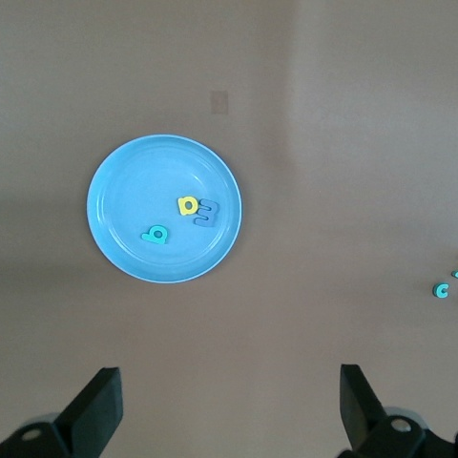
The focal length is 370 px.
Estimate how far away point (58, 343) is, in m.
0.52
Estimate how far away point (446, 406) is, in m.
0.67
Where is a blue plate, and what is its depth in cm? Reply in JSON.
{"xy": [136, 188], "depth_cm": 49.2}
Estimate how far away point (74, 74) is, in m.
0.46
